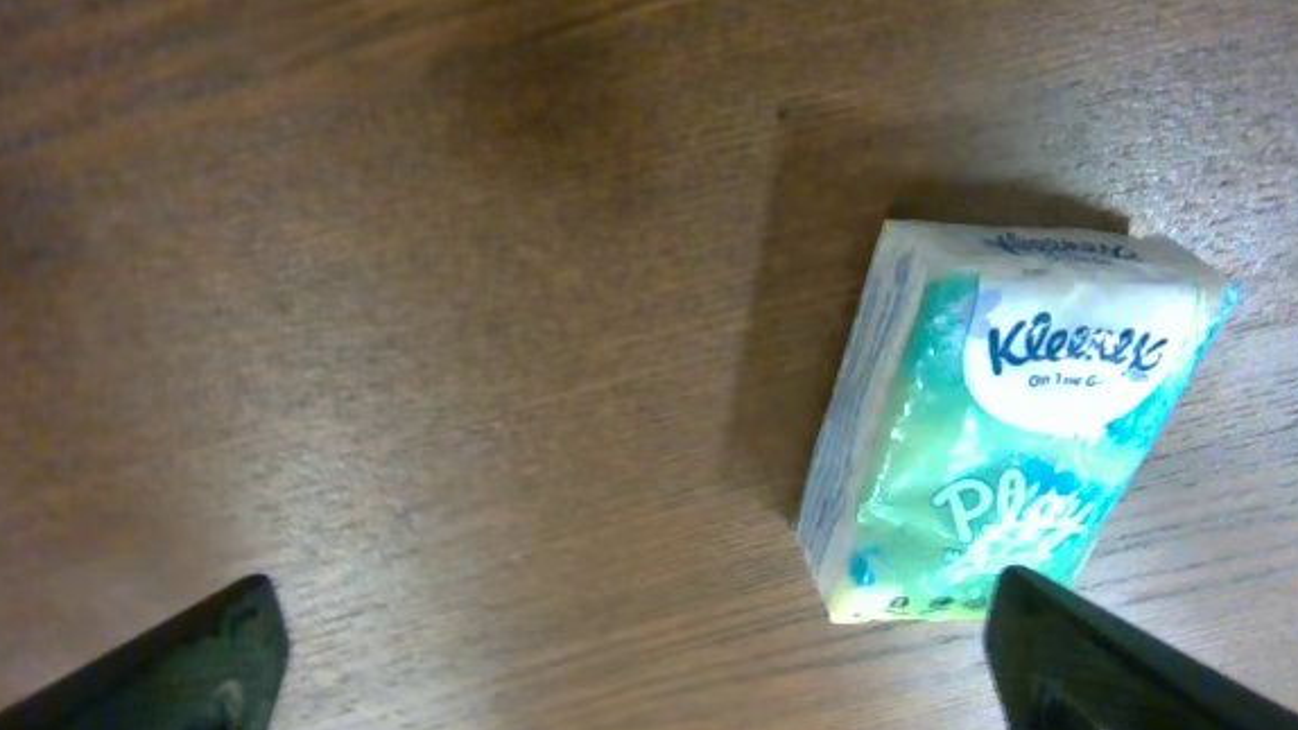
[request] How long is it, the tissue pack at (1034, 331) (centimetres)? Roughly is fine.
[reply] ~7cm
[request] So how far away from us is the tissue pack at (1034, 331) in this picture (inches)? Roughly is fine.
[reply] ~4in
